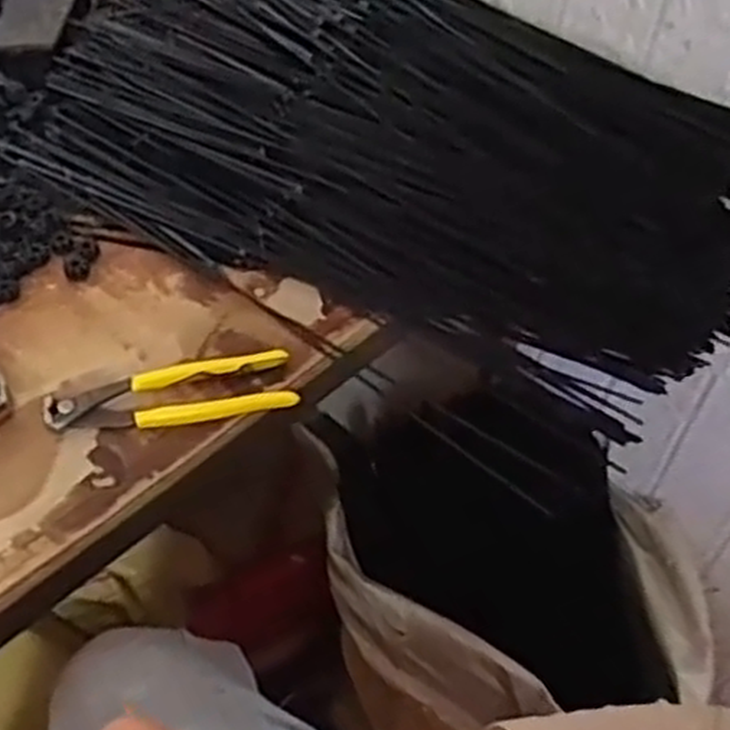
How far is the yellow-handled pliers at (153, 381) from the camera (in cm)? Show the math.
Opposite edges: (47, 427), (295, 391)
Actual span parallel to the image plane ≈ 17.1 cm
Span in the image = sqrt((295 - 47)^2 + (427 - 391)^2) = 251 px
Focal length ≈ 940 px
Depth = focal length * actual span / span in the image = 940 * 17.1 / 251 = 64.0 cm
